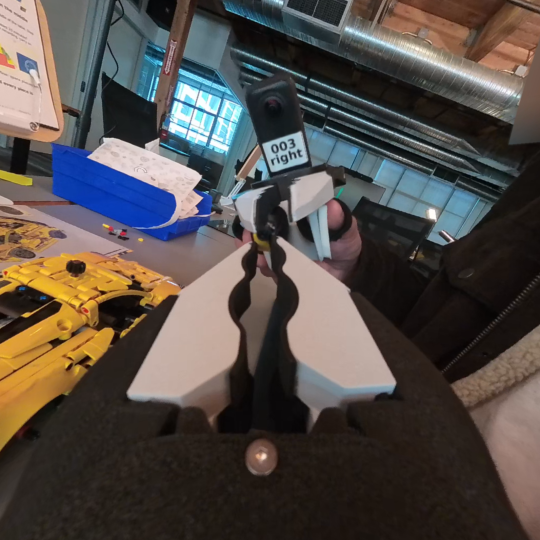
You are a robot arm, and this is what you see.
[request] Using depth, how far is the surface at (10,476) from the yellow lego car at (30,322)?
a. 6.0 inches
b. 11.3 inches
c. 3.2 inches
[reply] c. 3.2 inches
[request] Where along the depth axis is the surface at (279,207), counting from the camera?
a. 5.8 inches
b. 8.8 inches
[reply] a. 5.8 inches
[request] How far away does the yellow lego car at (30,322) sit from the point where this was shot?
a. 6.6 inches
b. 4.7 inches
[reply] a. 6.6 inches
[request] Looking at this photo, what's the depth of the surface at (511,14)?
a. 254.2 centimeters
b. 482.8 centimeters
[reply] a. 254.2 centimeters
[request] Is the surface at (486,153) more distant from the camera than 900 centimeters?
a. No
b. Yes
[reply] a. No
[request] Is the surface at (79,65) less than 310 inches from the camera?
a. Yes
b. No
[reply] a. Yes
